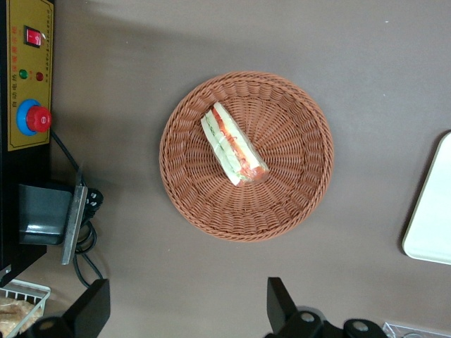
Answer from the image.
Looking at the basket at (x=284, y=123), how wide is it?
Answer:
~12 inches
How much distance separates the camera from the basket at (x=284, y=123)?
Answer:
~19 inches
